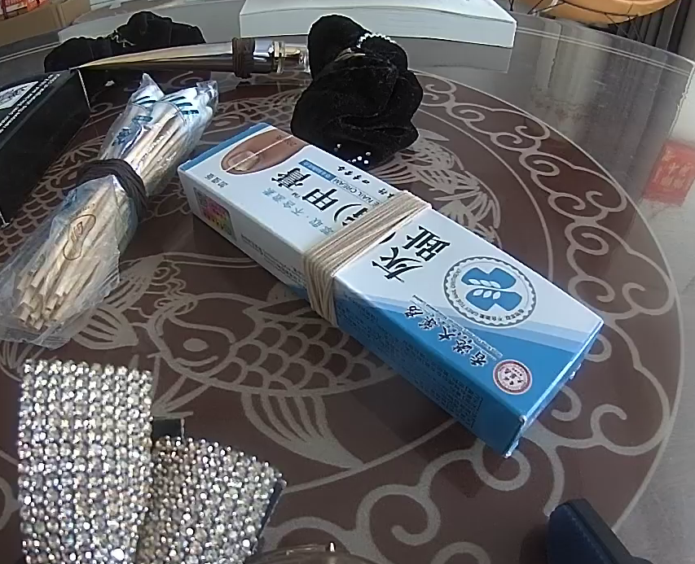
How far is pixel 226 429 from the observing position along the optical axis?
12.7cm

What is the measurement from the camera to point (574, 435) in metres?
0.127

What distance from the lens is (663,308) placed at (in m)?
0.164

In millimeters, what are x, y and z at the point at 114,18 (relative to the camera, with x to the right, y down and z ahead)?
(-238, -290, 439)

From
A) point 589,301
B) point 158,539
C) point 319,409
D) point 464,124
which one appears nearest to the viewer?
point 158,539

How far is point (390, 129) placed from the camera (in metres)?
0.207

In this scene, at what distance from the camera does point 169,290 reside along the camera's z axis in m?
0.162

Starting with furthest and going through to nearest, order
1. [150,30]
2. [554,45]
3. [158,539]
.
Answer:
[554,45]
[150,30]
[158,539]

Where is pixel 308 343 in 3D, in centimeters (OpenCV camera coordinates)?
(-1.2, 1.8, 14.7)

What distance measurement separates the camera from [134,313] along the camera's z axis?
0.506 feet

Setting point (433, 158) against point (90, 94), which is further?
point (90, 94)

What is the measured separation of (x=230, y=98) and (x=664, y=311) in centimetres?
23.8

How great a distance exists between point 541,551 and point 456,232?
0.090m

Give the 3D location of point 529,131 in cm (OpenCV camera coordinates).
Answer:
(9.6, -8.3, 25.0)

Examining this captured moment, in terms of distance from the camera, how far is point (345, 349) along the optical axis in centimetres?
14.6

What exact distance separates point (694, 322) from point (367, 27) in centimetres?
30.0

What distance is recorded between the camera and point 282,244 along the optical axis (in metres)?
0.145

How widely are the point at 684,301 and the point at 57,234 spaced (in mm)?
228

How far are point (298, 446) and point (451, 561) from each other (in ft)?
0.160

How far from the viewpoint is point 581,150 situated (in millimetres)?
241

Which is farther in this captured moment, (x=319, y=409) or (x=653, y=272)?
(x=653, y=272)

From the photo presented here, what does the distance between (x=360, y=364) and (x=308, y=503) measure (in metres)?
0.044
